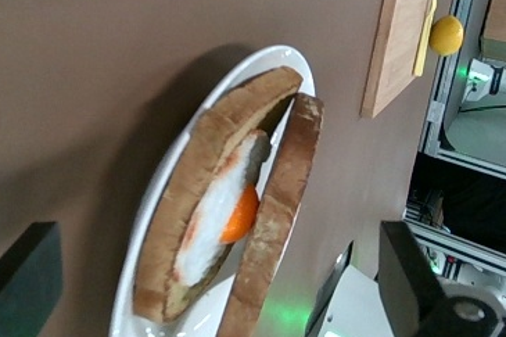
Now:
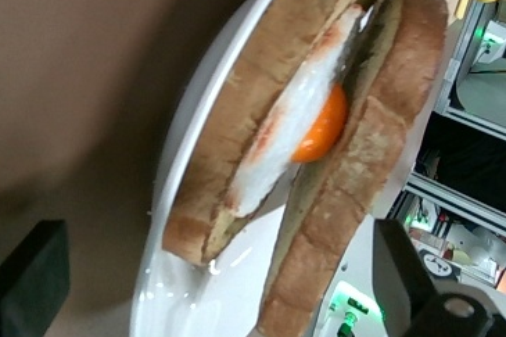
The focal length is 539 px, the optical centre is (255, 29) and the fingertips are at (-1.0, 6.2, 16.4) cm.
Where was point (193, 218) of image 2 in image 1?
[153, 290]
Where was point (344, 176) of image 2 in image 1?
[253, 252]
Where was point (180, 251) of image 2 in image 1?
[148, 315]
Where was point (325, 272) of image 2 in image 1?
[251, 322]
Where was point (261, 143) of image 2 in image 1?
[189, 237]
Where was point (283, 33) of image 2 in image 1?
[194, 166]
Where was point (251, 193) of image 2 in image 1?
[192, 269]
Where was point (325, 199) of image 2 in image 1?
[243, 268]
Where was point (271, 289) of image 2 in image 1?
out of view
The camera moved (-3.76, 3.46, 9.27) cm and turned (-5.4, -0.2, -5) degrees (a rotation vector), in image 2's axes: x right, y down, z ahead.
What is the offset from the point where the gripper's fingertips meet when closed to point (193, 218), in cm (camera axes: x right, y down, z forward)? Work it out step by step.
Match in image 1: (153, 290)
Lens distortion: small
With the camera's turn undone = (153, 290) rotated by (5.4, 0.2, 5) degrees = (140, 221)
Parallax in x = 140 − 193 = -53 px
Pixels from centre = 140 − 255 = -115 px
Depth = (focal length × move right − pixels from centre × move ahead) / parallax = (539 × (-3.76) − (-115) × 9.27) / (-53) = (-2026.64 − (-1066.05)) / (-53) = -960.59 / (-53) = 18.1 cm
Right of the camera = (x − centre x) × depth / focal length = (193 − 255) × 18.1 / 539 = -2.1 cm
Down from the camera = (y − centre y) × depth / focal length = (218 − 29) × 18.1 / 539 = 6.3 cm
From the fingertips = (right, down, depth) − fingertips = (-2.1, 6.3, 18.1) − (-1.0, 6.2, 16.4) = (-1.1, 0.1, 1.7) cm
Between the fingers? no
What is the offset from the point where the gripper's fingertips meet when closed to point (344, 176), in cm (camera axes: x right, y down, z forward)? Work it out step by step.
Match in image 1: (253, 252)
Lens distortion: small
With the camera's turn undone = (253, 252) rotated by (5.4, 0.2, 5) degrees = (238, 194)
Parallax in x = 238 − 344 = -106 px
Pixels from centre = 238 − 255 = -17 px
Depth = (focal length × move right − pixels from centre × move ahead) / parallax = (539 × (-3.76) − (-17) × 9.27) / (-106) = (-2026.64 − (-157.59)) / (-106) = -1869.05 / (-106) = 17.6 cm
Right of the camera = (x − centre x) × depth / focal length = (344 − 255) × 17.6 / 539 = 2.9 cm
Down from the camera = (y − centre y) × depth / focal length = (176 − 29) × 17.6 / 539 = 4.8 cm
From the fingertips = (right, down, depth) − fingertips = (2.9, 4.8, 17.6) − (-1.0, 6.2, 16.4) = (3.9, -1.4, 1.2) cm
Between the fingers? maybe
